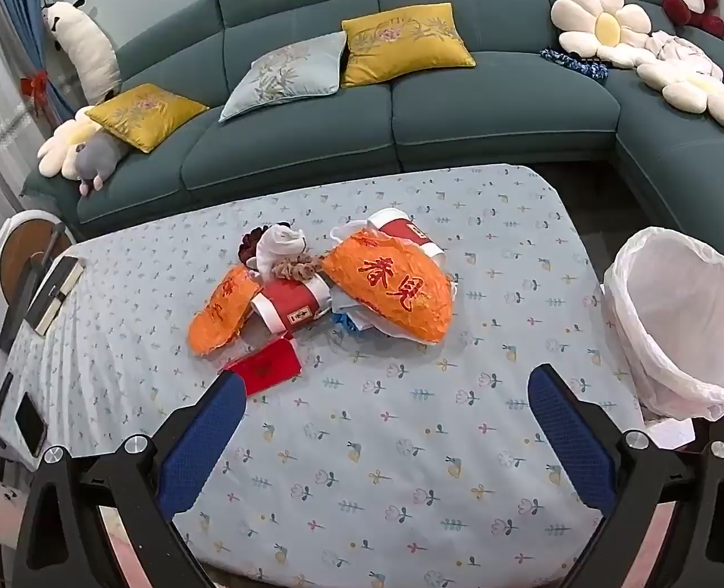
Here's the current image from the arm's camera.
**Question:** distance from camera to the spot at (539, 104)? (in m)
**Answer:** roughly 0.760 m

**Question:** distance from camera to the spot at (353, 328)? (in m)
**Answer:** roughly 0.386 m

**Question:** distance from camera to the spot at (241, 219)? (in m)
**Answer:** roughly 0.592 m

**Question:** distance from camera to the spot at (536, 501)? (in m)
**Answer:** roughly 0.247 m

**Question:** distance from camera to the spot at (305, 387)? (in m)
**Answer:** roughly 0.376 m

